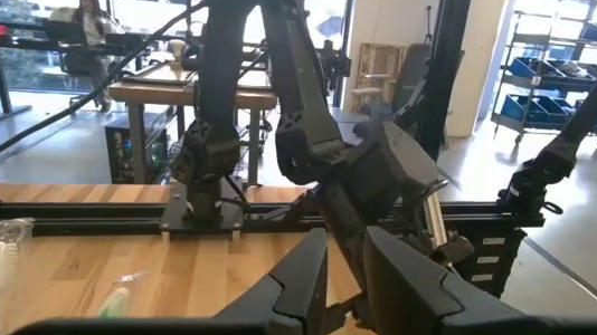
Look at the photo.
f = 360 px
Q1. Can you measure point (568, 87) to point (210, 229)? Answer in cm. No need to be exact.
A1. 501 cm

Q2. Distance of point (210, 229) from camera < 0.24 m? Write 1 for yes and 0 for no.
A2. 0

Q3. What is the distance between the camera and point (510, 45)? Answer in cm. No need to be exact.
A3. 437 cm

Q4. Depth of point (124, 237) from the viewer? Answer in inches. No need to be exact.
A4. 22 in

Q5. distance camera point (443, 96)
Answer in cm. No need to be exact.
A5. 56 cm

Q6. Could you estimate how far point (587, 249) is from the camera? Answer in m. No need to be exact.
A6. 2.36 m

